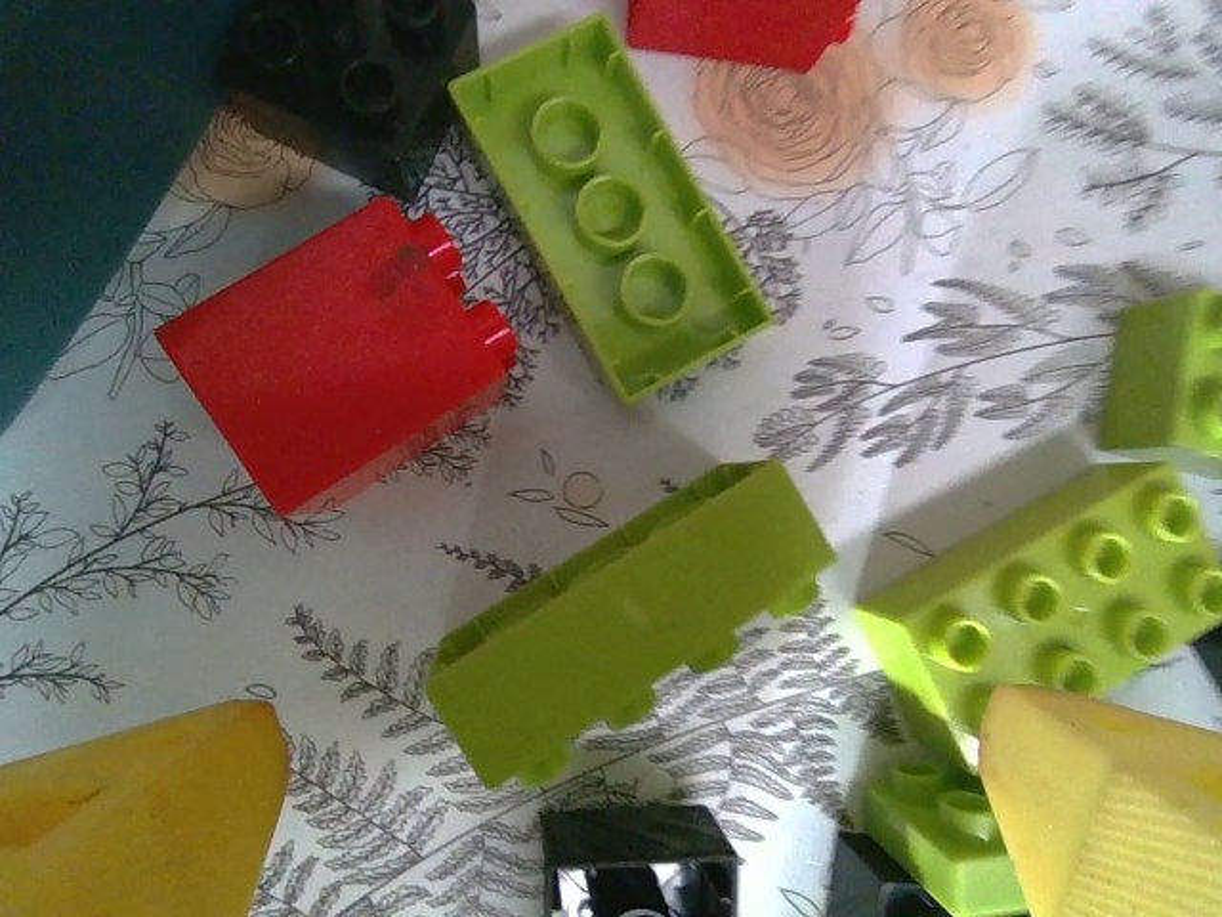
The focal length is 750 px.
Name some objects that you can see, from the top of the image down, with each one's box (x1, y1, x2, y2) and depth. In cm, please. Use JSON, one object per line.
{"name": "black toy brick", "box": [220, 0, 479, 201], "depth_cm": 12.0}
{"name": "green toy brick", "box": [451, 15, 773, 403], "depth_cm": 13.6}
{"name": "red toy brick", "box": [158, 199, 517, 514], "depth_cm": 10.7}
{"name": "green toy brick", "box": [1098, 290, 1222, 478], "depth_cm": 14.4}
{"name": "green toy brick", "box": [428, 462, 834, 787], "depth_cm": 11.0}
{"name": "green toy brick", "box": [857, 464, 1222, 772], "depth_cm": 13.3}
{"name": "green toy brick", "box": [863, 760, 1027, 917], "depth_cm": 12.9}
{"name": "black toy brick", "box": [542, 804, 739, 917], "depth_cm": 11.8}

